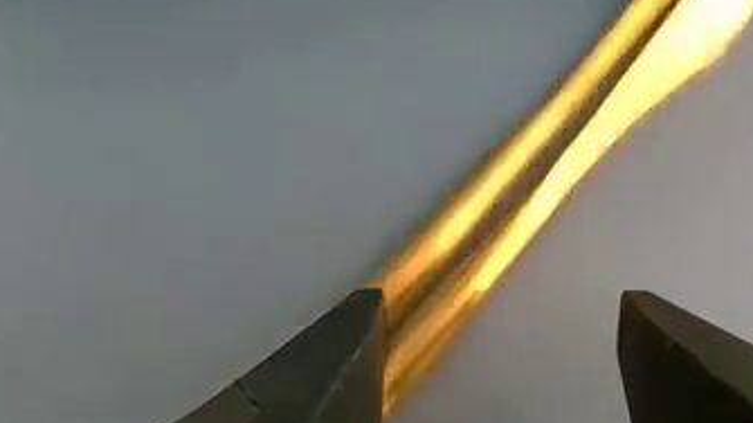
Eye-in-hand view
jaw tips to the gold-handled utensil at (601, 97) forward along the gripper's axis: 4 cm.
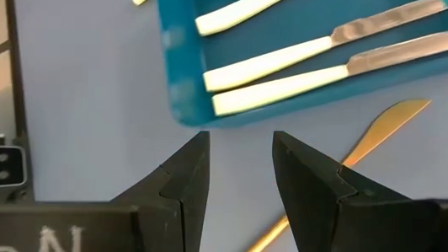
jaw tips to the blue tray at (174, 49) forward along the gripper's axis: 12 cm.
